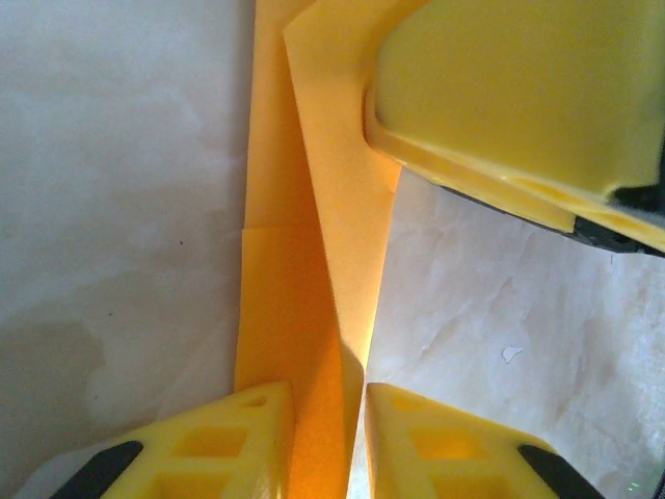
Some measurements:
> What's the 3D distance the spot at pixel (624, 243) to the spot at pixel (269, 258) (cm)?
approximately 9.5 cm
> Can you tell if the spot at pixel (52, 191) is closer to the camera than the spot at pixel (241, 314)?
yes
> If you measured from the camera, would the spot at pixel (624, 243) or the spot at pixel (245, 307) be closer?
the spot at pixel (245, 307)
> Which has the lower depth value, the spot at pixel (269, 258) or the spot at pixel (607, 387)?
the spot at pixel (269, 258)
